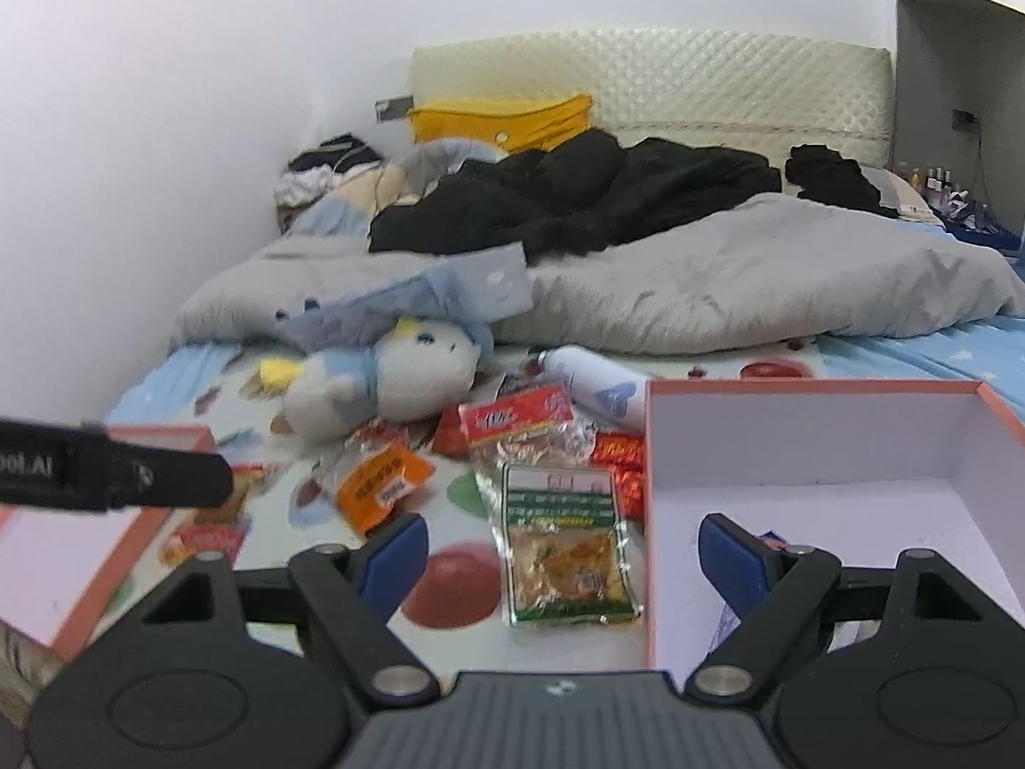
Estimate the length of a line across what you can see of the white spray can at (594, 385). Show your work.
Actual size ≈ 5.8 cm
Edges: (585, 408), (606, 358)
Size in the image = √((606 − 585)² + (408 − 358)²) = 54 px
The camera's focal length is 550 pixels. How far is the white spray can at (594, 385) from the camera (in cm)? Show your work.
Depth = focal length × actual size / size in the image = 550 × 5.8 / 54 = 59.1 cm
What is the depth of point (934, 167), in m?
1.662
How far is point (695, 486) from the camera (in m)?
0.499
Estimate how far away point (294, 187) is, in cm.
172.0
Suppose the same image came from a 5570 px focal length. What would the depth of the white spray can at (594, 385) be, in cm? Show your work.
Depth = focal length × actual size / size in the image = 5570 × 5.8 / 54 = 598.3 cm
